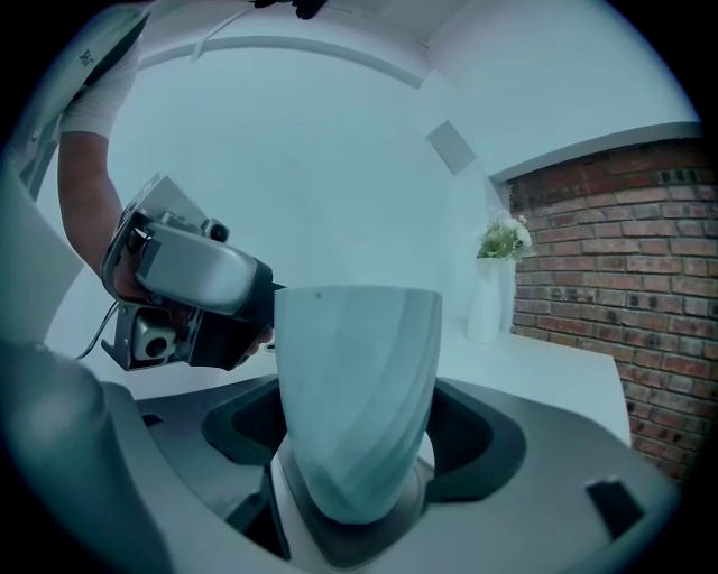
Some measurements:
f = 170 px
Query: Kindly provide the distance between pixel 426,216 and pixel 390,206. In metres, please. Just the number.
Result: 0.167
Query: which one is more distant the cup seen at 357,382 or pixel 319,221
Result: pixel 319,221
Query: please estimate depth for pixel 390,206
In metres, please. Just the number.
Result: 0.562
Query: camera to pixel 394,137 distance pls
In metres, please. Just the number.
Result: 0.555
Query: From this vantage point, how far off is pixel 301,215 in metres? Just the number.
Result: 0.459
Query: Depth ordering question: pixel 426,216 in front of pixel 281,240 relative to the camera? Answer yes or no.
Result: No.
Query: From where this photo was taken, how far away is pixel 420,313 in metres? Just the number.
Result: 0.065
